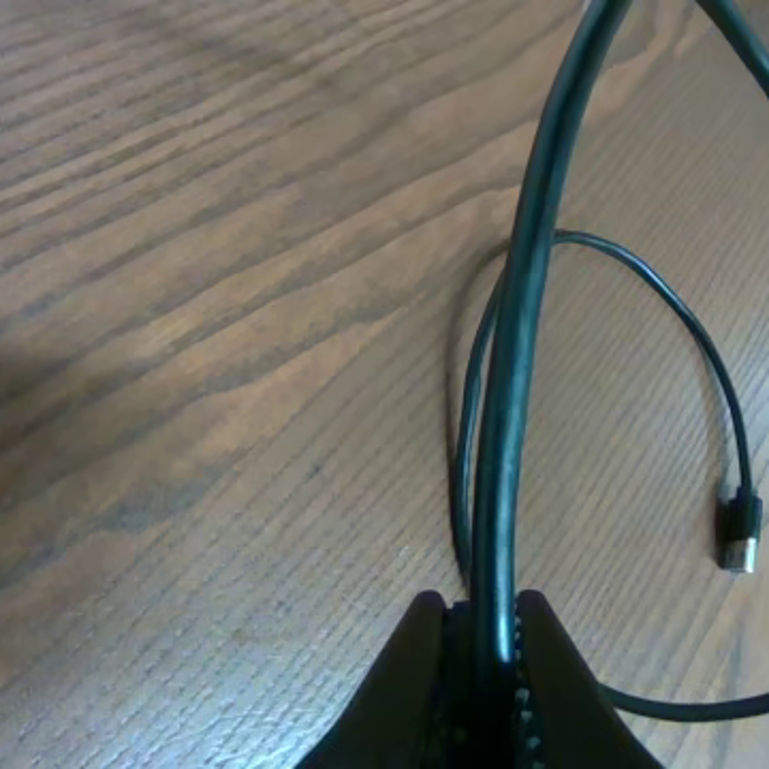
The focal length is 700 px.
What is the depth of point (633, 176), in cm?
32.2
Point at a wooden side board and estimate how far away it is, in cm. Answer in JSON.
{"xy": [150, 221], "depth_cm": 19.7}
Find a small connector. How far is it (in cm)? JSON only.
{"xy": [740, 526], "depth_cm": 27.7}
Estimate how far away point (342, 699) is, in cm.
18.6
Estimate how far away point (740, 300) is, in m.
0.338
